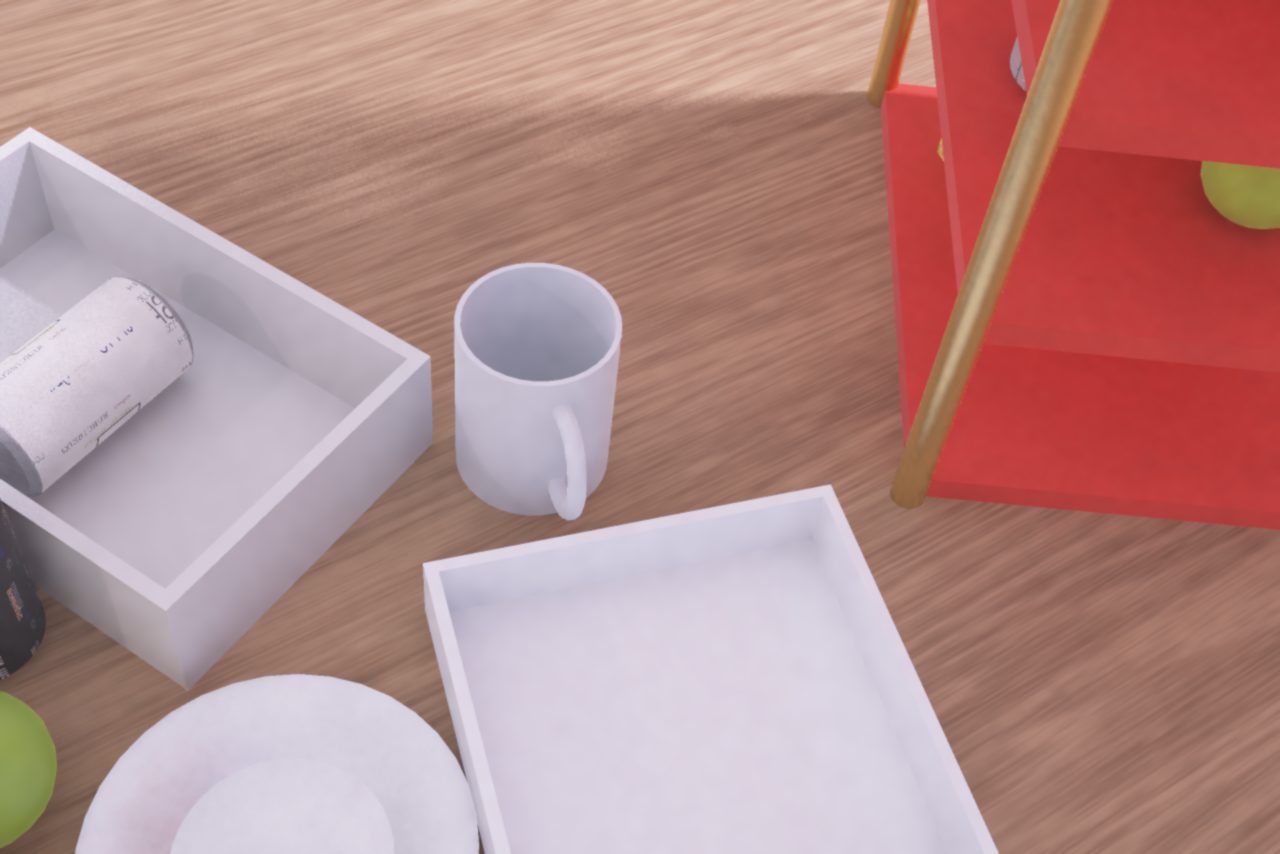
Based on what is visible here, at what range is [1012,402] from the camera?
93.9 cm

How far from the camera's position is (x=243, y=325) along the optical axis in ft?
3.025

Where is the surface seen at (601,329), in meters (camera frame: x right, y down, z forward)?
(-0.021, -0.053, 0.854)

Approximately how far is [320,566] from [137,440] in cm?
13.6

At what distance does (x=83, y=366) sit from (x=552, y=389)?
0.256m

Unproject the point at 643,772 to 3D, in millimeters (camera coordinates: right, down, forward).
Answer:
(2, 172, 780)

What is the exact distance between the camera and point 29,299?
3.090 feet

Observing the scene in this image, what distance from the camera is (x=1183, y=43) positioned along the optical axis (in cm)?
73.4

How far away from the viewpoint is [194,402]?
903mm

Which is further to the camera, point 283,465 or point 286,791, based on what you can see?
point 283,465

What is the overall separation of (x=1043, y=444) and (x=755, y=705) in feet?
0.816

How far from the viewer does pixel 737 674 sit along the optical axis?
0.820 metres

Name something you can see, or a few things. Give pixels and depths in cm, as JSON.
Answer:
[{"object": "can", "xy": [86, 379], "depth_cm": 83.3}]

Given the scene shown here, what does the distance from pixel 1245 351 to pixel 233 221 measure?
612mm

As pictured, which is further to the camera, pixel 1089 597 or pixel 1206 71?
pixel 1089 597

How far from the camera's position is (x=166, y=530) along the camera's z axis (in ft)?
2.776

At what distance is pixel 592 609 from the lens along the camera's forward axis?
0.837 m

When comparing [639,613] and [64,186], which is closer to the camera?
[639,613]
